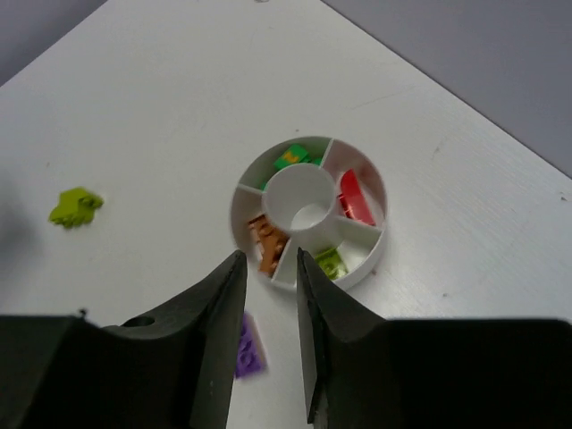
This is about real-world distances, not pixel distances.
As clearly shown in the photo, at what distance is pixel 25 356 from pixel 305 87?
493mm

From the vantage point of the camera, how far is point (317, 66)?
1.601ft

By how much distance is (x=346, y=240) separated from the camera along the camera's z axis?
0.366 metres

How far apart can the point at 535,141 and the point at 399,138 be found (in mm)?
140

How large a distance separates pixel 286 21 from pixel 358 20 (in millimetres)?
112

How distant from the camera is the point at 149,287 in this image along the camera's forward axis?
439mm

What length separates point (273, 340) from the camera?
0.380m

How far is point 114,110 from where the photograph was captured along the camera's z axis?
22.08 inches

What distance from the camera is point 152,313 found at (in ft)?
0.275

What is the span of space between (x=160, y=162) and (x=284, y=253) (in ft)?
0.936

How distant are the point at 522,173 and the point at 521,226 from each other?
0.060m

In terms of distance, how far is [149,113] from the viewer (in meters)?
0.539

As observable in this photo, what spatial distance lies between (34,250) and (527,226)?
63.5cm

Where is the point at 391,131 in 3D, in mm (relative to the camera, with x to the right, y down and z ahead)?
(129, -108, 428)

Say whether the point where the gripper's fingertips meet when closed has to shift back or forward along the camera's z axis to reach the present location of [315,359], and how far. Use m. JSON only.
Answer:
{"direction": "back", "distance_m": 0.086}

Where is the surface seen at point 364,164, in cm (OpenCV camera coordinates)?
(7.4, -5.2, 33.2)

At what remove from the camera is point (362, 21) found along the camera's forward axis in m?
0.484

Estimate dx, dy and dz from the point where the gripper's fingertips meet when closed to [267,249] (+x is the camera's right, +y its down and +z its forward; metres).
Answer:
(-0.010, 0.009, 0.156)

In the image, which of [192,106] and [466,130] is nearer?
[466,130]

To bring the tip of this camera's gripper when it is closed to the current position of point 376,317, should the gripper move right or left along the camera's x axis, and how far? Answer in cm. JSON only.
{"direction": "right", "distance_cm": 2.7}

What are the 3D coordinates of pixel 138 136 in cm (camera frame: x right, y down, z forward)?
(-22.5, -12.7, 53.0)

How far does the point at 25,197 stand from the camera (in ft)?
1.790

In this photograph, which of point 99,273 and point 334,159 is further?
point 99,273

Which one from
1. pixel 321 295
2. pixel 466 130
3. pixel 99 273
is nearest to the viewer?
pixel 321 295

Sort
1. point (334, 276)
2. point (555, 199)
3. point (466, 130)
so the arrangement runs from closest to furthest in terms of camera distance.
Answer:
1. point (334, 276)
2. point (555, 199)
3. point (466, 130)

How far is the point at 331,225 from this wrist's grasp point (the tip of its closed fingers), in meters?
0.167

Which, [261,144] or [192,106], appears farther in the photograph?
[192,106]
